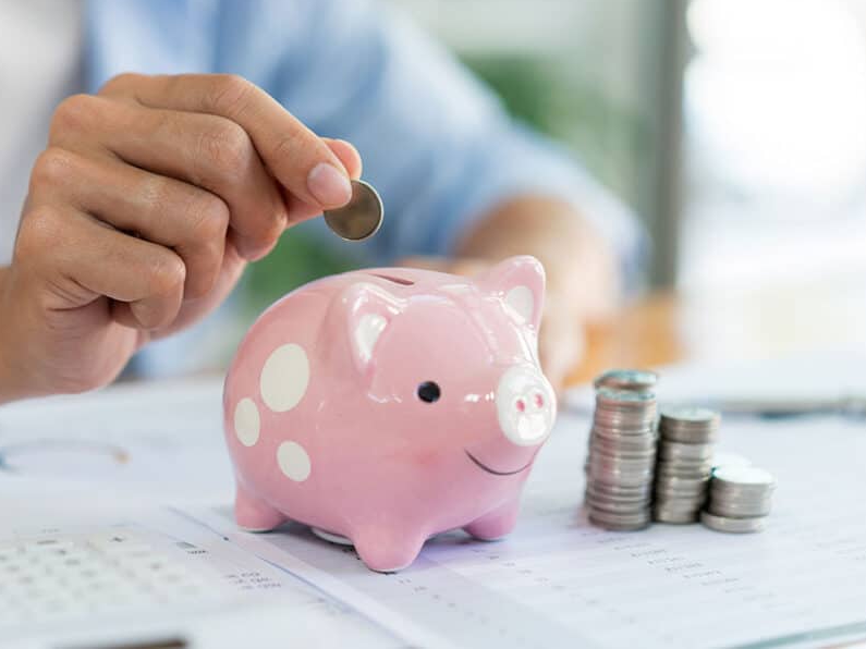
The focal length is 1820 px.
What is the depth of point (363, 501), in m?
0.636
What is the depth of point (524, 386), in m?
0.639
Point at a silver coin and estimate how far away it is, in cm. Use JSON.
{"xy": [743, 478], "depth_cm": 69.3}
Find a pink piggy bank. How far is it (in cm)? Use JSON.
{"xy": [391, 406], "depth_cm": 62.9}
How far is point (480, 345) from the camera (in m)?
0.640
